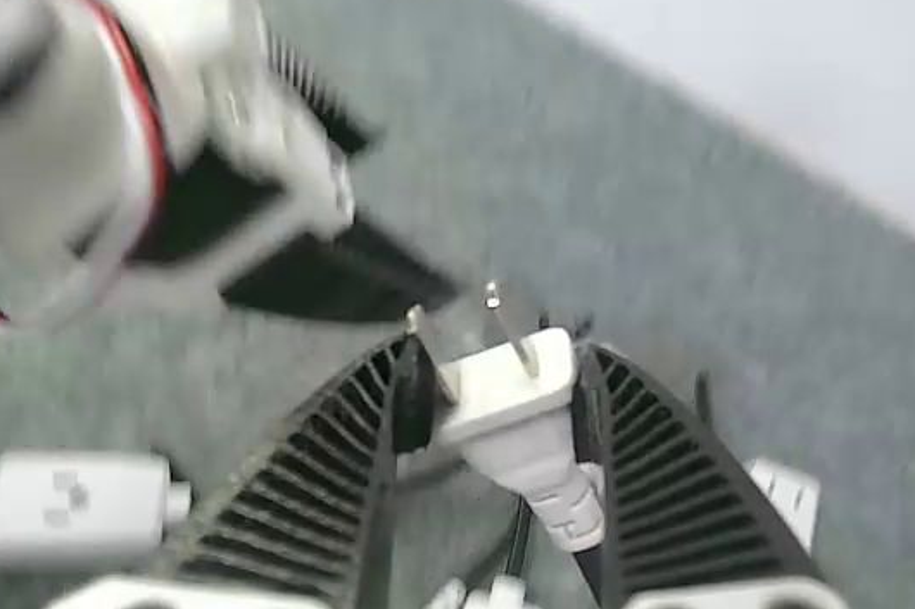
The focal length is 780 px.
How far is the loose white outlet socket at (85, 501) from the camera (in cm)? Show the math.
True span: about 3.4 cm
Endpoints: (85, 452), (85, 563)
Span in pixels = 563 - 452 = 111 px
Distance = focal length * true span / span in pixels = 780 * 3.4 / 111 = 23.9 cm
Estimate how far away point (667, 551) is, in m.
0.083
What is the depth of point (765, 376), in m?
0.378
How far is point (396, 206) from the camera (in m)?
0.384
